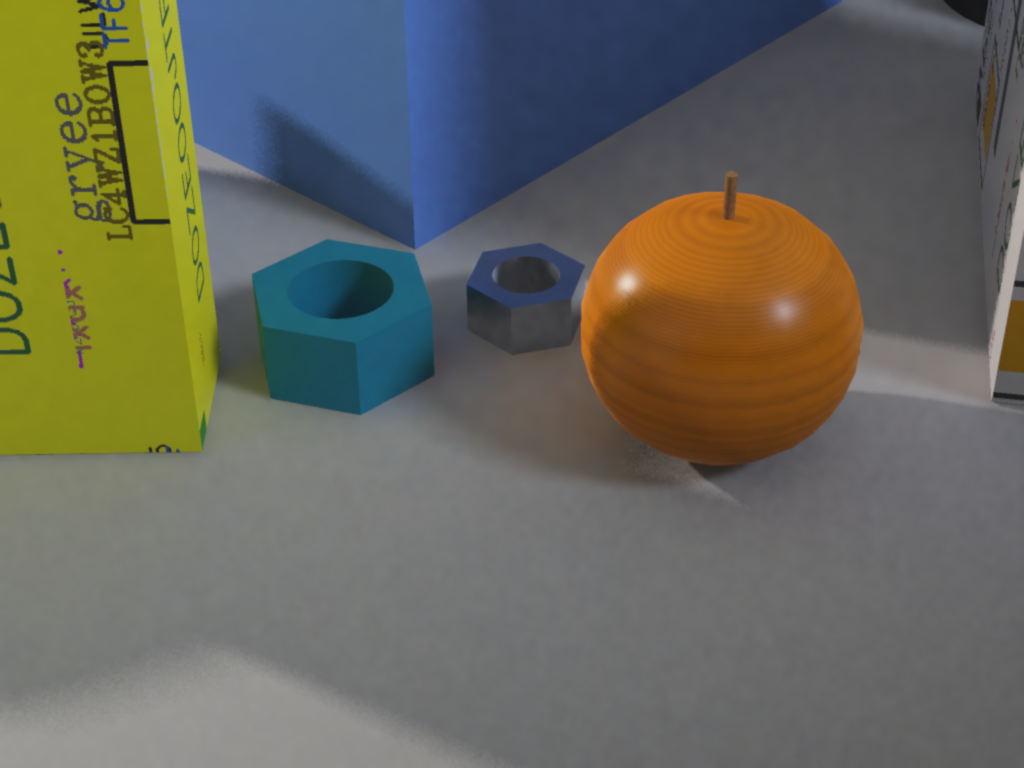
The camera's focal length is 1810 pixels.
Given 32 in, is pixel (731, 345) nearer the camera than that?
(A) Yes
(B) No
(A) Yes
What's the depth of the nut @ (525, 298) in this frame?
(A) 16.7 in
(B) 33.6 in
(A) 16.7 in
distance from camera to pixel (1023, 69)?
(A) 33.8 in
(B) 16.4 in
(B) 16.4 in
